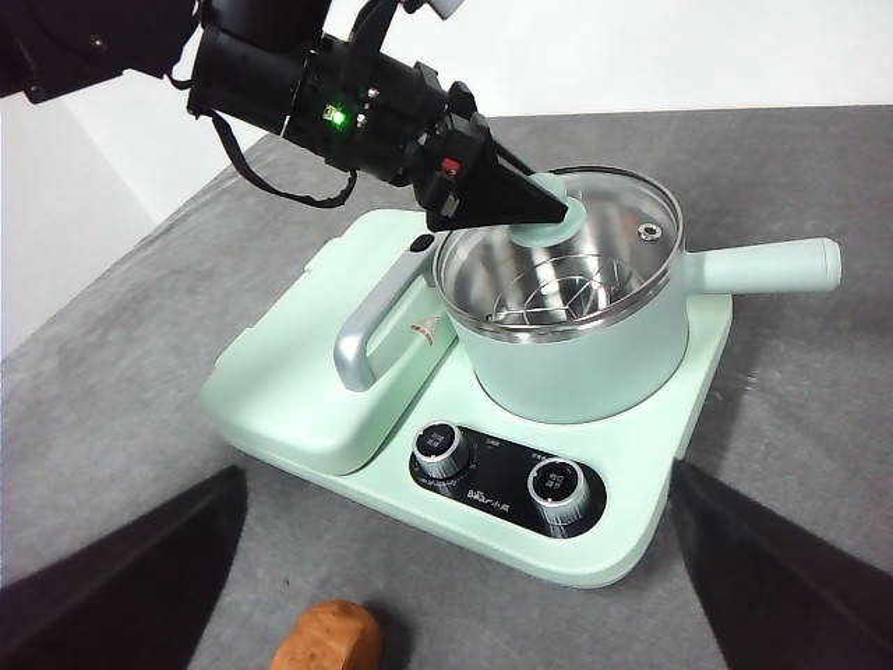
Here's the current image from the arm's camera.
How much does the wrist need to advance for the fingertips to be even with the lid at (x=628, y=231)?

10.6 inches

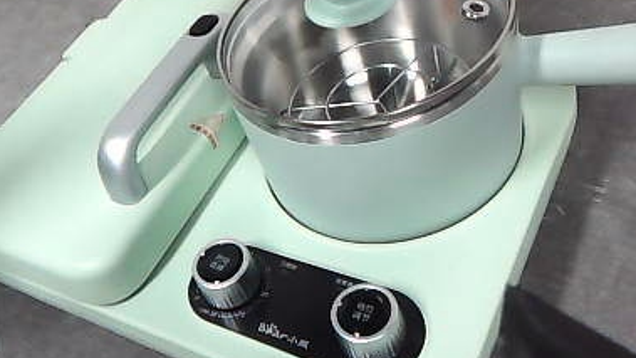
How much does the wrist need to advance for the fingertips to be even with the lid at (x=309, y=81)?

11.0 inches

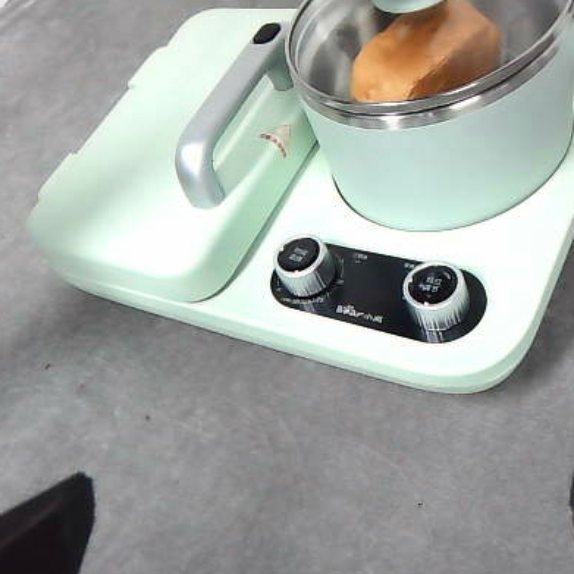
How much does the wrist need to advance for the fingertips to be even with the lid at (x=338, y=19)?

12.8 inches

